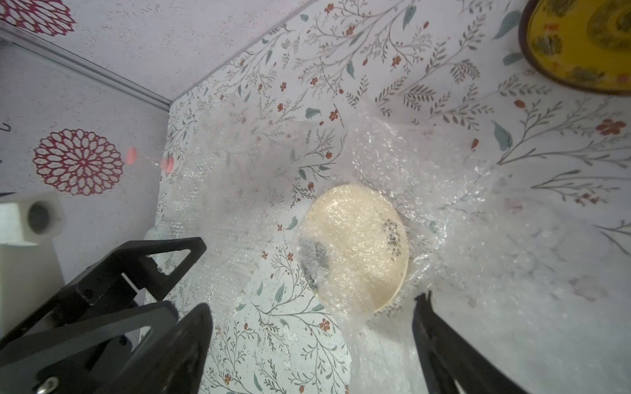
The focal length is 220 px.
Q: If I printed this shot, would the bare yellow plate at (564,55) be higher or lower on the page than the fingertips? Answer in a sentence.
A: In the shot, the bare yellow plate at (564,55) appears higher than the fingertips.
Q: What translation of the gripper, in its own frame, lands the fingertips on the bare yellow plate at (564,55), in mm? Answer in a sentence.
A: Move the gripper 225 mm to the right, 103 mm up and 168 mm forward.
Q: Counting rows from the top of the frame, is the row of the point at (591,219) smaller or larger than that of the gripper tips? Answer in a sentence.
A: The row number is smaller for the point at (591,219).
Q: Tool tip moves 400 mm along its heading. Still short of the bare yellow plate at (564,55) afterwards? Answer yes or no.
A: no
